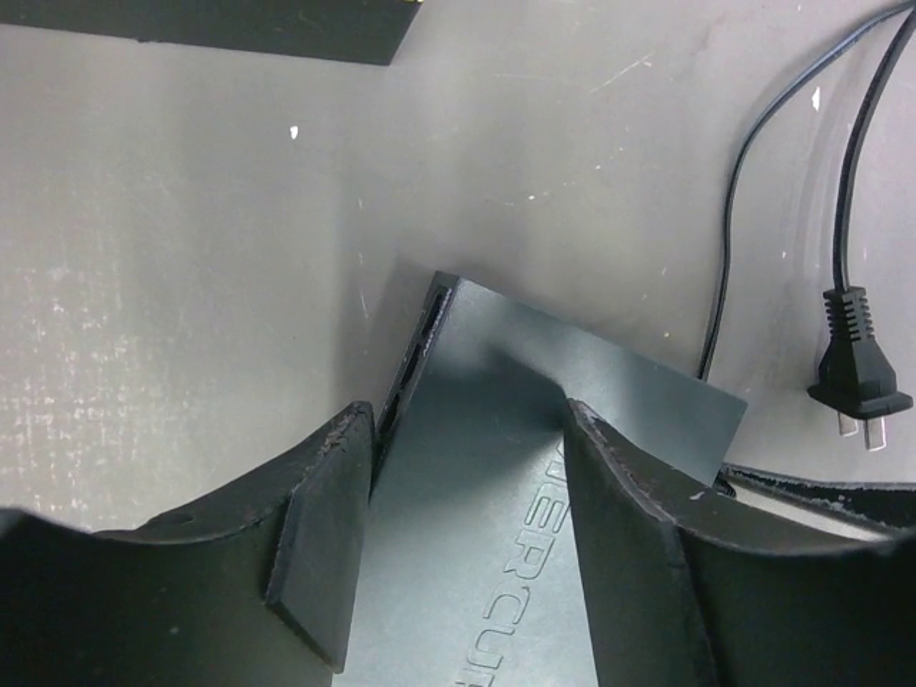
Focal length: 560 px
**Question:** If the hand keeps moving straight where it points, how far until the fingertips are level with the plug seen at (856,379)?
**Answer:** Still 2.8 centimetres.

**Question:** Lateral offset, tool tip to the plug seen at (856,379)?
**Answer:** Best guess: 12.8 centimetres to the right.

